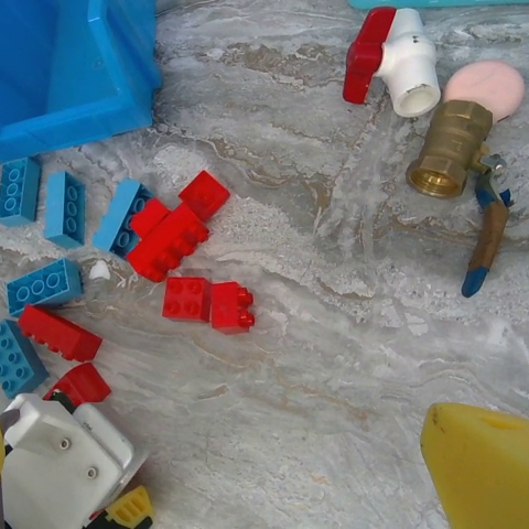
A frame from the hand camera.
nearest to gripper (the brass fitting | the red-white valve) = The brass fitting
jaw tips to the red handle forward along the gripper's pointing direction = 276 millimeters
horizontal and vertical gripper correction for the red handle = Right 114 millimeters, up 74 millimeters
